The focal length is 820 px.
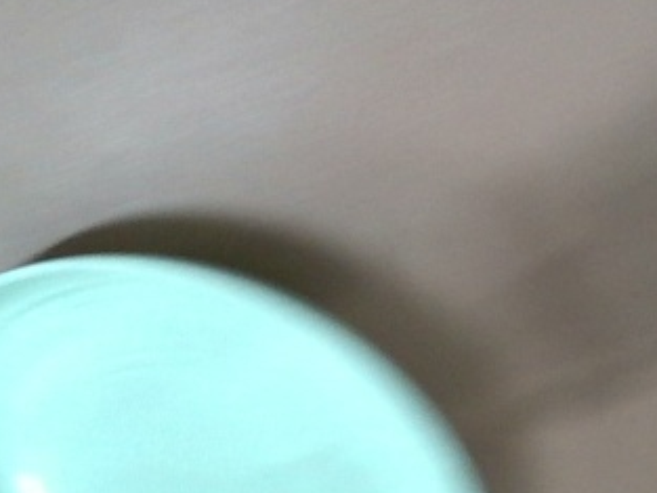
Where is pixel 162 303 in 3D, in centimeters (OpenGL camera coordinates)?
(-4.7, -1.6, -23.7)

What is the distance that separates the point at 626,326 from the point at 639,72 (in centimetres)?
6.9

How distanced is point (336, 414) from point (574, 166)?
99 mm

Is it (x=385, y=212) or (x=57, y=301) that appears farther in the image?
(x=57, y=301)

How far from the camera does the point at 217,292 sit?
20.9 cm

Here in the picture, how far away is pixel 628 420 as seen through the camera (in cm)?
22.8

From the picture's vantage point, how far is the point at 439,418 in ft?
0.79

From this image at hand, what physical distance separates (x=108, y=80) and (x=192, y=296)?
0.06 m

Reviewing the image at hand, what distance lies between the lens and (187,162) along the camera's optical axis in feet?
0.76

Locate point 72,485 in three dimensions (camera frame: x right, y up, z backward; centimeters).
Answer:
(-8.5, -8.0, -27.5)

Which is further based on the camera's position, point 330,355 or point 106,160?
point 106,160

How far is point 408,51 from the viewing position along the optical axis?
0.683ft

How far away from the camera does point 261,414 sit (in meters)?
0.25

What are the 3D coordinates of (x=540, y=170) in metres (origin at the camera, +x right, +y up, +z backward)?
(0.056, 0.020, -0.211)

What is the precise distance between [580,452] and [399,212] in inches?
3.56

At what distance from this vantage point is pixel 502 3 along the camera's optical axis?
0.20 m

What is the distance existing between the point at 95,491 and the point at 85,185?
105 millimetres

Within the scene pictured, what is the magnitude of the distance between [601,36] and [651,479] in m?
0.13

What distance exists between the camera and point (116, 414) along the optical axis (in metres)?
0.26

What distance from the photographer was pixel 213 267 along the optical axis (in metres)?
0.24
